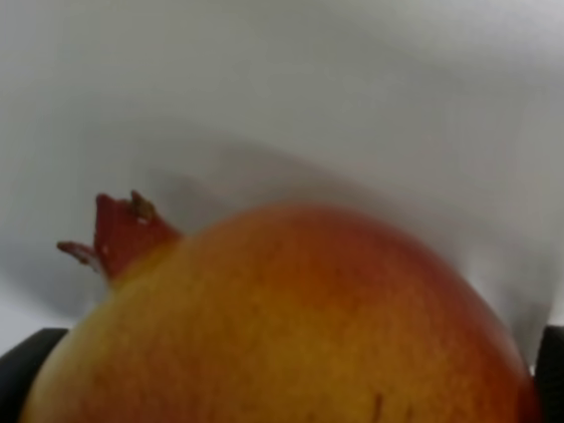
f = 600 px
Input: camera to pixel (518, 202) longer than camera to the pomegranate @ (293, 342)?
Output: Yes
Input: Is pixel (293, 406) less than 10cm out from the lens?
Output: Yes
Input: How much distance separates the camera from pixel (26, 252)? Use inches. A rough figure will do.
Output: 5in
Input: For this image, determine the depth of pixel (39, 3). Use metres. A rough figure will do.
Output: 0.11m
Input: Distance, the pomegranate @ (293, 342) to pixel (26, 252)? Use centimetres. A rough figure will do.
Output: 8cm
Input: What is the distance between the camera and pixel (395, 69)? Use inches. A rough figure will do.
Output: 4in
